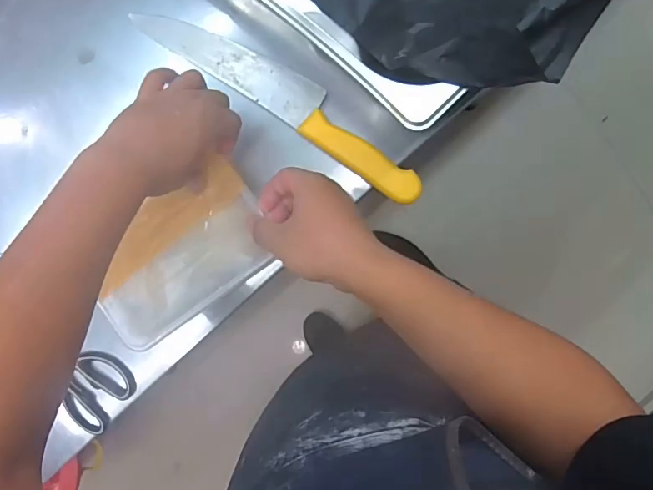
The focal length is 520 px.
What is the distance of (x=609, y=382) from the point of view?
324 millimetres

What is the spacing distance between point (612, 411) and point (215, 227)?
376 millimetres

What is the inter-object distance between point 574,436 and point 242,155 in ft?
1.42

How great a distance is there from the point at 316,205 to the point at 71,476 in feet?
3.56

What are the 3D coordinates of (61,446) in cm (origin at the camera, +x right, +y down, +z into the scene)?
(-34.1, 25.8, 56.8)

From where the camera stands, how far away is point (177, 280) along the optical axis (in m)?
0.49

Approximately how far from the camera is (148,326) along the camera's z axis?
1.614 feet

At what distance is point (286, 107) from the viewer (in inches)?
20.43

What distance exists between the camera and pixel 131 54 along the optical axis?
21.22 inches

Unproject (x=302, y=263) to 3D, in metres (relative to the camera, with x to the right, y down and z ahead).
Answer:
(-0.018, 0.014, 0.398)

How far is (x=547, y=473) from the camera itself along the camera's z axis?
1.081 feet

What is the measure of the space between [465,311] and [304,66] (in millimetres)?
308

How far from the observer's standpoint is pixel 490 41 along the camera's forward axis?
1.134 ft

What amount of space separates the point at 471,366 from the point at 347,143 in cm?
25.7

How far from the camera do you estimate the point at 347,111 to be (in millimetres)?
519

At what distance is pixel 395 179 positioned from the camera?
19.80 inches

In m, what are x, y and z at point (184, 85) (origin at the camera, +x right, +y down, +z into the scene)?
(-0.113, -0.133, 0.400)
